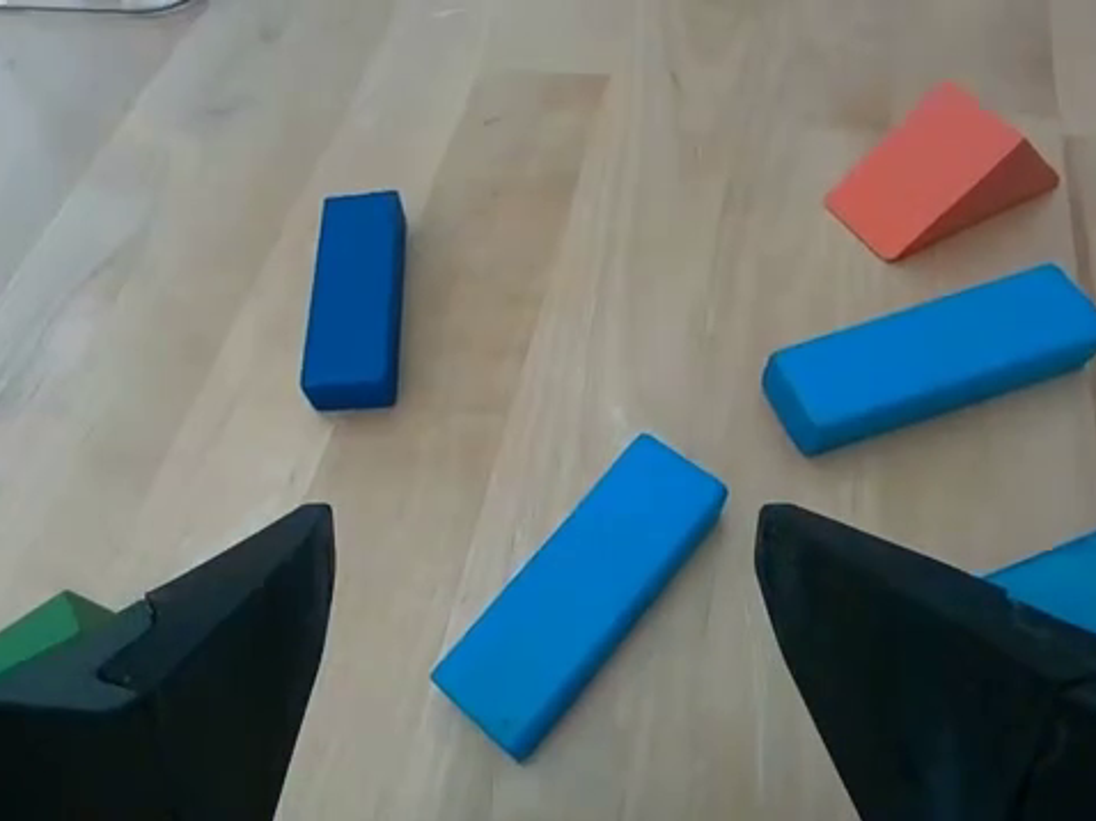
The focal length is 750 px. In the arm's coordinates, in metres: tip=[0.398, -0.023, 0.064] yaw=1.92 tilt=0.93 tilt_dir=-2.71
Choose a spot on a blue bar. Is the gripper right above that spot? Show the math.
Blue bar: pixel (581, 599)
Going straight down, the gripper lands at: (548, 654)
Offset right in the picture ~ 0.008 m
Offset up in the picture ~ 0.011 m
Picture right, in the arm's axes = (cos(yaw), sin(yaw)) = (cos(1.92), sin(1.92)) = (-0.342, 0.940)
Picture up, in the arm's axes = (-sin(yaw), cos(yaw)) = (-0.940, -0.342)
Move = offset right * picture right + offset up * picture up = 0.008 * (-0.342, 0.940) + 0.011 * (-0.940, -0.342) = (-0.013, 0.004) m
Target = tip + move = (0.398, -0.023) + (-0.013, 0.004) = (0.385, -0.019) m
Distance to move = sqrt((-0.013)**2 + 0.004**2) = 0.014 m
Lined up (within 0.02 m)? 0.014 < 0.02, so yes
